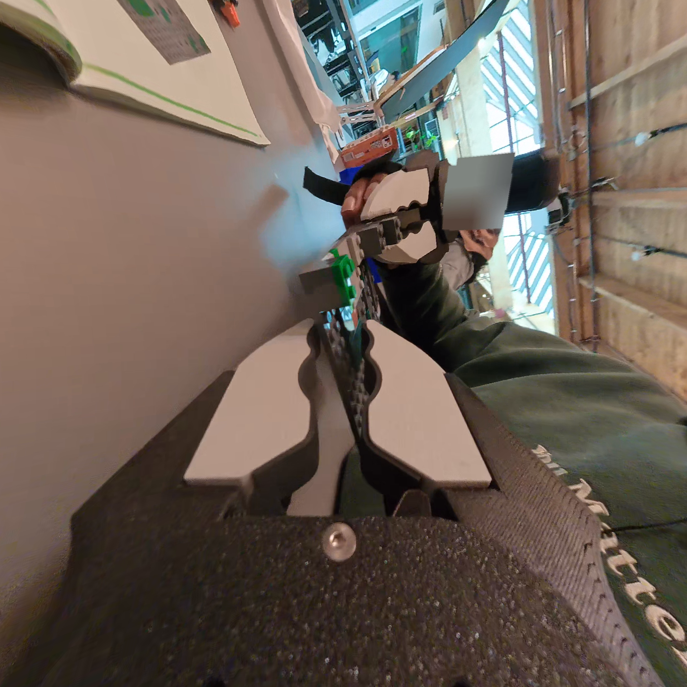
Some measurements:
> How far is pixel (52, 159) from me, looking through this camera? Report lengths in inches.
Somewhere near 4.2 in.
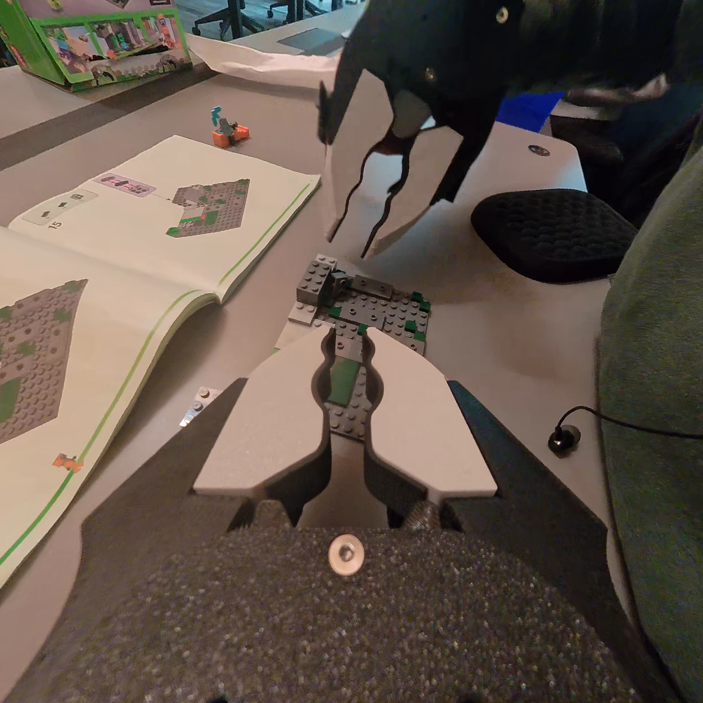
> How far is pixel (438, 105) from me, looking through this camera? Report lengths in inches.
Somewhere near 6.8 in.
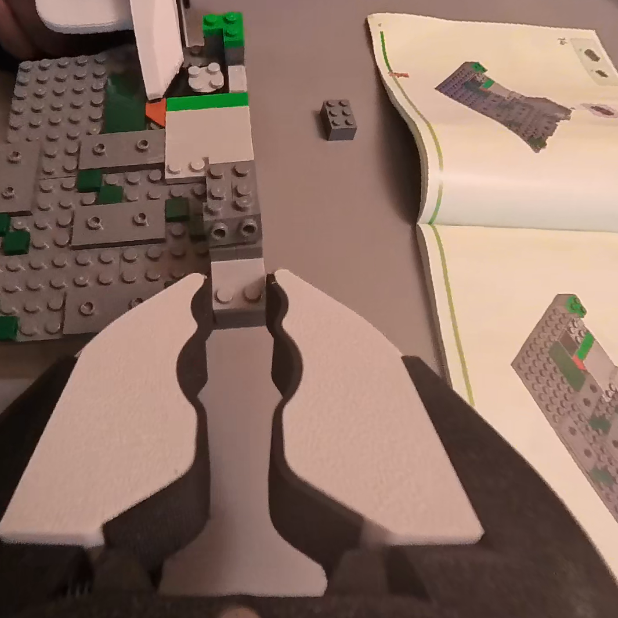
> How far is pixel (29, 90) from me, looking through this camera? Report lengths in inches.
Somewhere near 7.1 in.
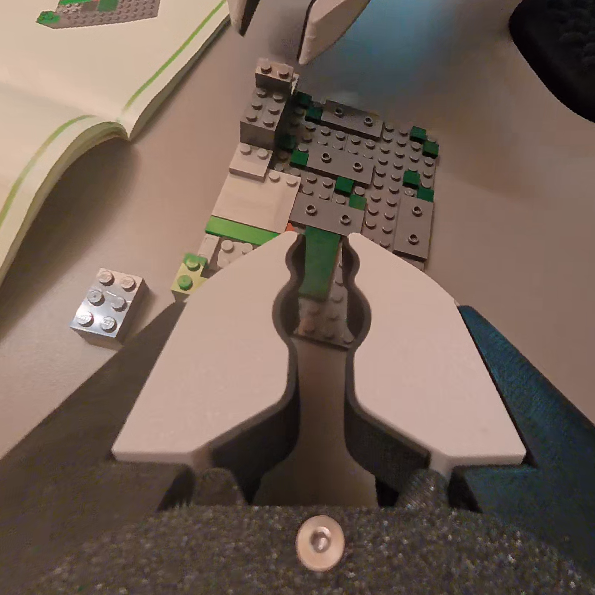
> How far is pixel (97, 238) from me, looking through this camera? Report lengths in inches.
Somewhere near 6.7 in.
